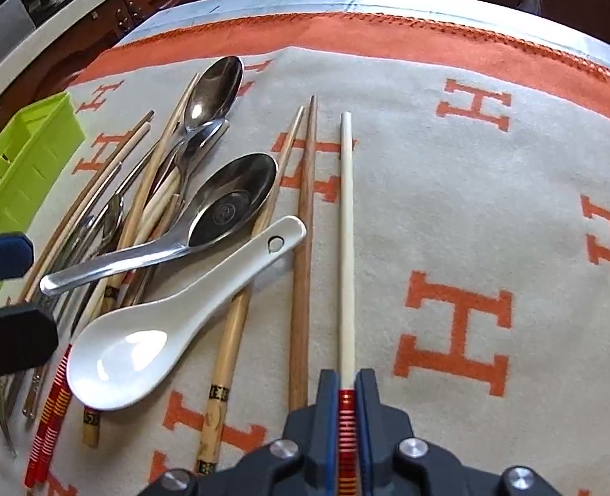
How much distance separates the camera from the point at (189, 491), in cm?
6.1 cm
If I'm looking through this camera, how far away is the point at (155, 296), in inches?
6.3 in
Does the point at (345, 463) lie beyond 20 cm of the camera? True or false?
false
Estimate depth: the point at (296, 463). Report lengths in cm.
7.1 cm
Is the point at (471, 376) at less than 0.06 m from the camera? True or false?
false
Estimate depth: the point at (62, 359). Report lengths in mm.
145 mm
